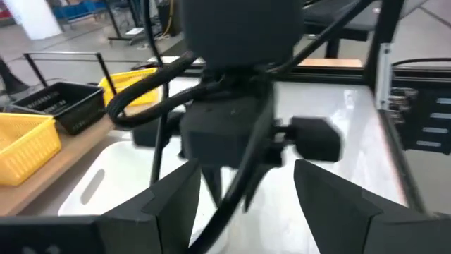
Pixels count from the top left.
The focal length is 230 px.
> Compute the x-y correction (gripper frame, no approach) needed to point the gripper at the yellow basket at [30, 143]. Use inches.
Left by 12.8 inches; down by 3.5 inches.
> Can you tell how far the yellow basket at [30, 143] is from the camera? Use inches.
Approximately 14.1 inches.
